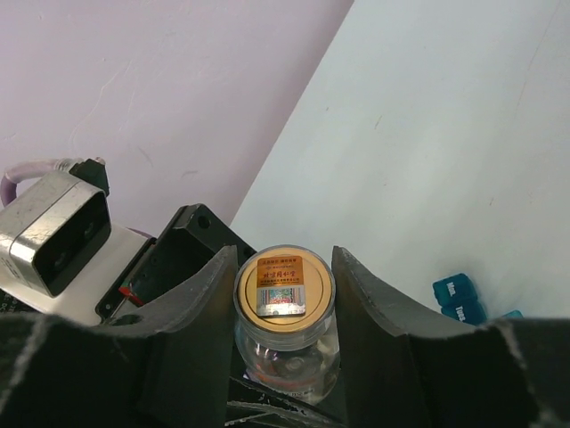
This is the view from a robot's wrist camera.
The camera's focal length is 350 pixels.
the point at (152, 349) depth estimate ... 5.6 centimeters.
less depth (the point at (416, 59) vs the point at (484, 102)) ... The point at (484, 102).
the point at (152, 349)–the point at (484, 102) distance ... 53.5 centimeters.
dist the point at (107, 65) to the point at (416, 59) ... 53.1 centimeters.
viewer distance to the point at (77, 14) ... 55.4 centimeters.
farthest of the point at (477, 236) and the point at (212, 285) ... The point at (477, 236).
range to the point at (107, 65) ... 59.7 centimeters.
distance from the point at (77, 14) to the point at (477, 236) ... 68.0 centimeters.
